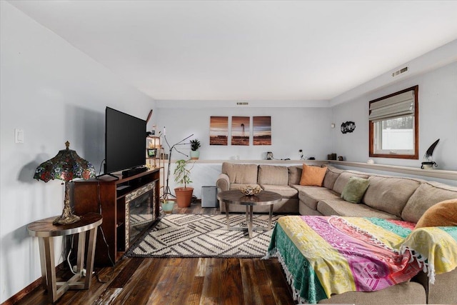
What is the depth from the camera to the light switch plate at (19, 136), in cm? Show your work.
Edge pixels: (19, 128), (19, 143)
Actual size parallel to the image plane ≈ 11.7 cm
Size in pixels = 143 − 128 = 15 px
Focal length ≈ 220 px
Distance from the camera = focal length × actual size / size in pixels = 220 × 11.7 / 15 = 171.6 cm
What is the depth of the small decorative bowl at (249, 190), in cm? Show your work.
Edge pixels: (240, 190), (262, 189)
Actual size parallel to the image plane ≈ 31.5 cm
Size in pixels = √((262 − 240)² + (190 − 189)²) = 22 px
Distance from the camera = focal length × actual size / size in pixels = 220 × 31.5 / 22 = 315.0 cm
